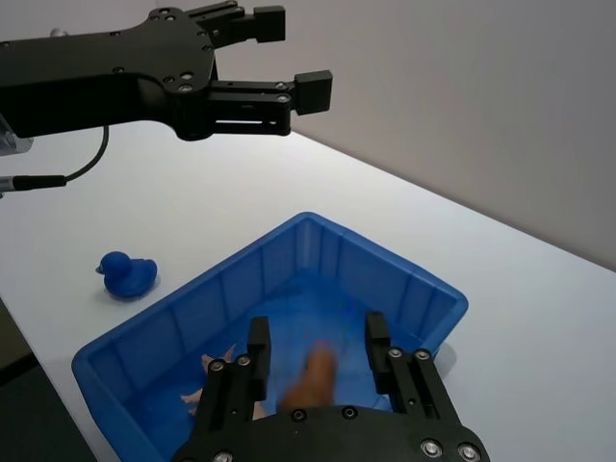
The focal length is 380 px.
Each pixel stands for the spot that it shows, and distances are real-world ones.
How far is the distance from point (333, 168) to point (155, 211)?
0.271 m

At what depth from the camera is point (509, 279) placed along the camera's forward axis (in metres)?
0.422

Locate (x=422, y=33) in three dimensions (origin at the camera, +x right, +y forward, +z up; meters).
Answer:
(0.147, 0.475, 0.251)

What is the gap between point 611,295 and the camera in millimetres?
407

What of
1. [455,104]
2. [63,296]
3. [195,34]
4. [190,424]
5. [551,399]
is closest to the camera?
[195,34]

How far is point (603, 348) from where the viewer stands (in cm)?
35.4

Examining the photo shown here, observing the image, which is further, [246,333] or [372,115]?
[372,115]

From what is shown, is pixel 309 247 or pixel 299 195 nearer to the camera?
pixel 309 247

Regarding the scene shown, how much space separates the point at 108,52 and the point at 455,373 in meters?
0.341

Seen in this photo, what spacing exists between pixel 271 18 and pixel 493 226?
0.399m

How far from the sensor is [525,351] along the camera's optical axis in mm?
350

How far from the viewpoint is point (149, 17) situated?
0.196 metres

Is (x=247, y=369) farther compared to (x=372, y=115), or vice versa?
(x=372, y=115)

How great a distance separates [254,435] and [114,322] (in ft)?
1.008

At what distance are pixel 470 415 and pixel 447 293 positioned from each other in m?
0.099

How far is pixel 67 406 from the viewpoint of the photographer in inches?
11.65

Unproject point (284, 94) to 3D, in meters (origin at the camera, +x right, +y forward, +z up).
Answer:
(-0.010, 0.171, 0.062)

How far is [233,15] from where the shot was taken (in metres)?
0.213

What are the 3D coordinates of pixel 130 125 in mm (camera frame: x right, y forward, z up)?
(-322, 690, 194)

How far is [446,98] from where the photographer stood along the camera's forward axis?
0.492 m

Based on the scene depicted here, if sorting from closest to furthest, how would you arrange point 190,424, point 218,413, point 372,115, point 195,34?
point 218,413 < point 195,34 < point 190,424 < point 372,115

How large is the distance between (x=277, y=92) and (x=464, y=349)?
0.965ft

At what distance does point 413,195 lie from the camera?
546mm
